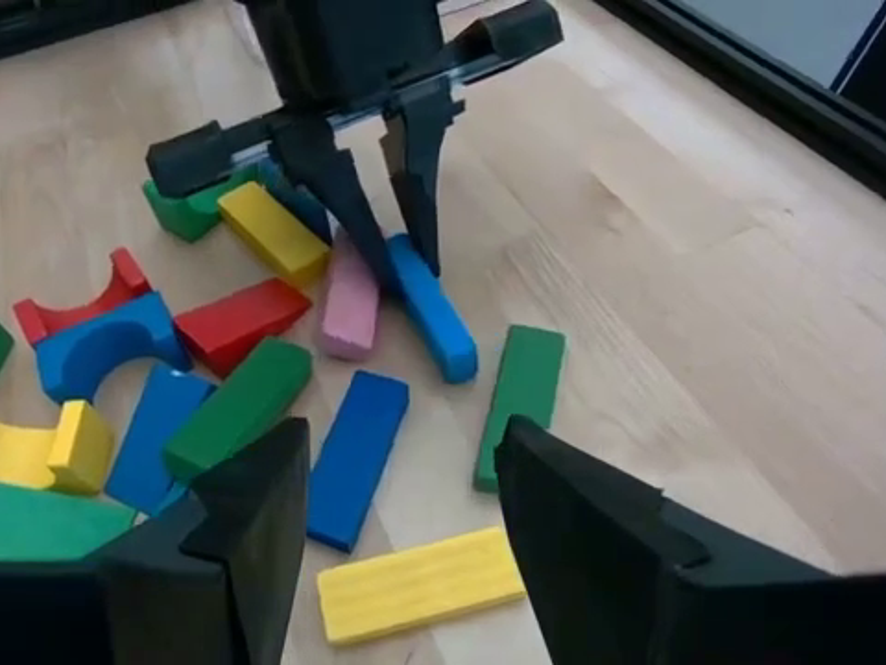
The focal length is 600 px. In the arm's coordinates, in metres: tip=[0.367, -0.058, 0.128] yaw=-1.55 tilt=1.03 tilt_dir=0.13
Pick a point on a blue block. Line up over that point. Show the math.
Blue block: pixel (357, 449)
Spot straight below the gripper: (445, 604)
Offset right in the image: about -0.031 m
Offset up in the image: about 0.059 m
Image right, in the arm's axes = (cos(yaw), sin(yaw)) = (cos(-1.55), sin(-1.55)) = (0.021, -1.000)
Image up, in the arm's axes = (-sin(yaw), cos(yaw)) = (1.000, 0.021)
Move = offset right * image right + offset up * image up = -0.031 * (0.021, -1.000) + 0.059 * (1.000, 0.021) = (0.058, 0.032) m
Goal = tip + move = (0.367, -0.058) + (0.058, 0.032) = (0.425, -0.026) m
Distance to move = sqrt(0.058^2 + 0.032^2) = 0.066 m
Lined up before moving (within 0.02 m)? 0.066 >= 0.02, so no
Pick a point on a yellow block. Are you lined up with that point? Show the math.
Yellow block: pixel (394, 592)
Spot straight below the gripper: (445, 604)
Offset right in the image: about -0.018 m
Offset up in the image: about 0.004 m
Image right, in the arm's axes = (cos(yaw), sin(yaw)) = (cos(-1.55), sin(-1.55)) = (0.021, -1.000)
Image up, in the arm's axes = (-sin(yaw), cos(yaw)) = (1.000, 0.021)
Move = offset right * image right + offset up * image up = -0.018 * (0.021, -1.000) + 0.004 * (1.000, 0.021) = (0.004, 0.018) m
Goal = tip + move = (0.367, -0.058) + (0.004, 0.018) = (0.371, -0.040) m
Distance to move = sqrt(0.004^2 + 0.018^2) = 0.018 m
Lined up (within 0.02 m)? 0.018 < 0.02, so yes
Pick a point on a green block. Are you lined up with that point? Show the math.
Green block: pixel (532, 351)
Spot straight below the gripper: (445, 604)
Offset right in the image: about 0.045 m
Offset up in the image: about 0.099 m
Image right, in the arm's axes = (cos(yaw), sin(yaw)) = (cos(-1.55), sin(-1.55)) = (0.021, -1.000)
Image up, in the arm's axes = (-sin(yaw), cos(yaw)) = (1.000, 0.021)
Move = offset right * image right + offset up * image up = 0.045 * (0.021, -1.000) + 0.099 * (1.000, 0.021) = (0.100, -0.043) m
Goal = tip + move = (0.367, -0.058) + (0.100, -0.043) = (0.467, -0.101) m
Distance to move = sqrt(0.100^2 + (-0.043)^2) = 0.109 m
Lined up (within 0.02 m)? 0.109 >= 0.02, so no
